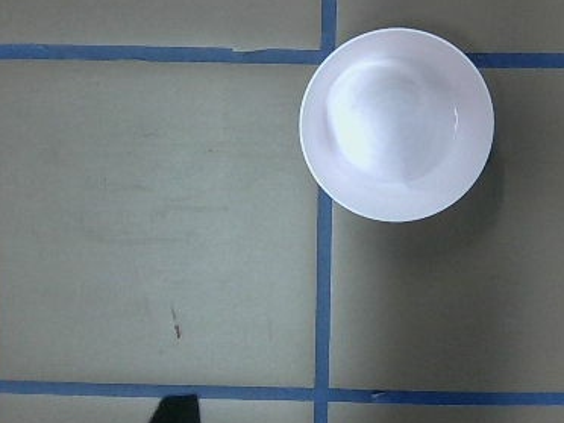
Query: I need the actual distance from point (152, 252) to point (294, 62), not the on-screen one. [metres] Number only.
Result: 0.166
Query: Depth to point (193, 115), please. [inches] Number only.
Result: 19.1
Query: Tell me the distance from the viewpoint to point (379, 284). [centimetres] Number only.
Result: 49.4
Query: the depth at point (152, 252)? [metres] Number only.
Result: 0.508
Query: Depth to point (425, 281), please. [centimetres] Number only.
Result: 49.0
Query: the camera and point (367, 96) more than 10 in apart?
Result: yes
